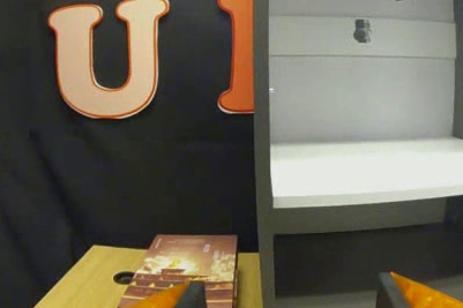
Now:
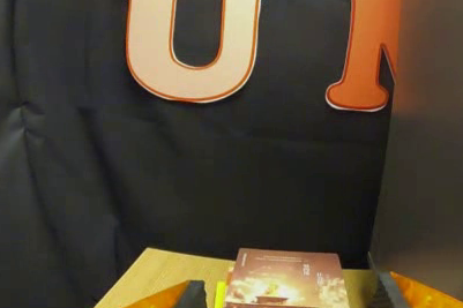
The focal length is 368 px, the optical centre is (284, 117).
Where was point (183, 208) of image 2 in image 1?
[117, 208]
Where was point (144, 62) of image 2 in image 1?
[72, 89]
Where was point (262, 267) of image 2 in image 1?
[171, 247]
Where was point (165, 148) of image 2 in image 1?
[96, 158]
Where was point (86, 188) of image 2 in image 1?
[39, 198]
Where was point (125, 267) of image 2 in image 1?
[74, 263]
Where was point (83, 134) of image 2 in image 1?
[32, 152]
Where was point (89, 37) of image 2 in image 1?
[27, 70]
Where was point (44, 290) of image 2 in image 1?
[15, 290]
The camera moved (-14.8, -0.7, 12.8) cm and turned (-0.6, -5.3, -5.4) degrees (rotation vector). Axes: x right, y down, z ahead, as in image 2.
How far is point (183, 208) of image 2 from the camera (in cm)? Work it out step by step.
Match in image 1: (117, 208)
Lens distortion: too large to triangulate
Estimated depth ≈ 76.6 cm
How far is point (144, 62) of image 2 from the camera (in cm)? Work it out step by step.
Match in image 1: (72, 89)
Lens distortion: too large to triangulate
Estimated depth ≈ 71.9 cm
